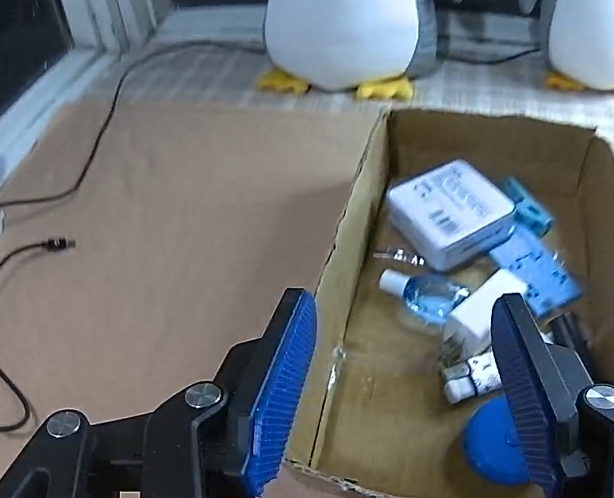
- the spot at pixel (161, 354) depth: 31.5 centimeters
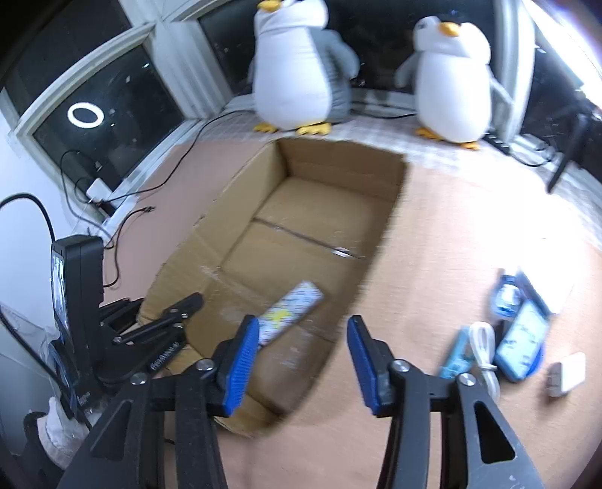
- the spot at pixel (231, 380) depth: 7.0 centimeters
